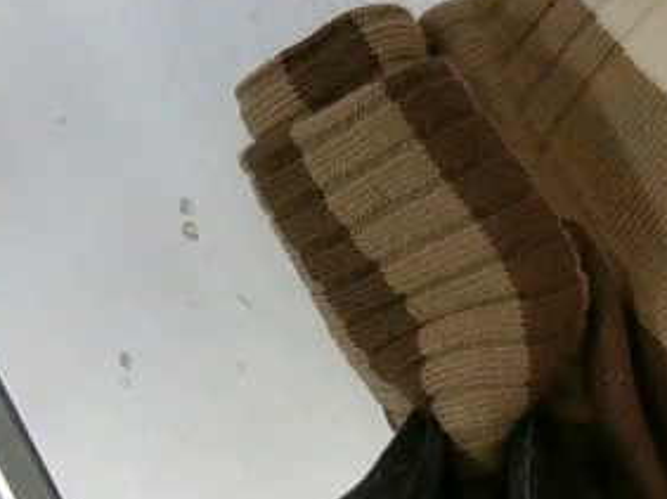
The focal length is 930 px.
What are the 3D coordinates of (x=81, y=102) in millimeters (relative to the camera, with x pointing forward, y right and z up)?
(218, -53, 31)

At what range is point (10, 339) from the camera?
248mm

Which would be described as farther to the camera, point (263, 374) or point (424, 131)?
point (263, 374)

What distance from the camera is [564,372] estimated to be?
13.4 centimetres

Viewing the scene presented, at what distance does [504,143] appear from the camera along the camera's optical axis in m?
0.139

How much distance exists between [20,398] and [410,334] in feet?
0.475

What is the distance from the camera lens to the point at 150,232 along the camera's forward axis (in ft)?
0.691

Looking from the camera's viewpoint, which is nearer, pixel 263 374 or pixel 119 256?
pixel 263 374

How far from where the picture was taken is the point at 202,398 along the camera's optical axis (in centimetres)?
20.9

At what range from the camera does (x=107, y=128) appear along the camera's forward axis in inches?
8.43

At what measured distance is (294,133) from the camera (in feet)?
0.462

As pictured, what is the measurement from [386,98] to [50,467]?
0.156 meters

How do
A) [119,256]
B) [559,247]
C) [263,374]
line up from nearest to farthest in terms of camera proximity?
1. [559,247]
2. [263,374]
3. [119,256]

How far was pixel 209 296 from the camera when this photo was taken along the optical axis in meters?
0.202

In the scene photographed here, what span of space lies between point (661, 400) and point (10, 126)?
0.166 meters

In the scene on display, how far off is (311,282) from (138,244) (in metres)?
0.080

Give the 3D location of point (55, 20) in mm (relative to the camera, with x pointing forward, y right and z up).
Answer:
(219, -59, 49)

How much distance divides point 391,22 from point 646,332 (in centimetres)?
6.0

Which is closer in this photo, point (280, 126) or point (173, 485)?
point (280, 126)

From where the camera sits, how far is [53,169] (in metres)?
0.228

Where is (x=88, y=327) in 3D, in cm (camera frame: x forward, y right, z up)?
(22.9, -5.5, -1.8)

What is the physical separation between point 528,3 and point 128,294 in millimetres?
116

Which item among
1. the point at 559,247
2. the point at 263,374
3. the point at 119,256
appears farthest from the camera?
the point at 119,256
